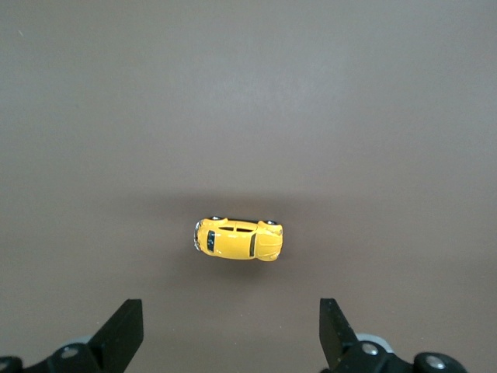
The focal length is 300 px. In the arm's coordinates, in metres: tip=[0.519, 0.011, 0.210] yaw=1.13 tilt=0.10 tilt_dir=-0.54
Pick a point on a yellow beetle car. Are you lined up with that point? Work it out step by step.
Yellow beetle car: pixel (223, 237)
Where the gripper would land: (244, 205)
Gap right in the picture ≈ -0.025 m
Gap up in the picture ≈ -0.029 m
Picture right, in the arm's axes = (cos(yaw), sin(yaw)) = (cos(1.13), sin(1.13)) = (0.427, 0.904)
Picture up, in the arm's axes = (-sin(yaw), cos(yaw)) = (-0.904, 0.427)
Move = gap right × picture right + gap up × picture up = -0.025 × (0.427, 0.904) + (-0.029) × (-0.904, 0.427) = (0.016, -0.035) m
New position = tip + move = (0.519, 0.011) + (0.016, -0.035) = (0.535, -0.024) m
Distance to move = √(0.016² + (-0.035)²) = 0.038 m
Lined up (within 0.02 m)? 0.038 ≥ 0.02, so no
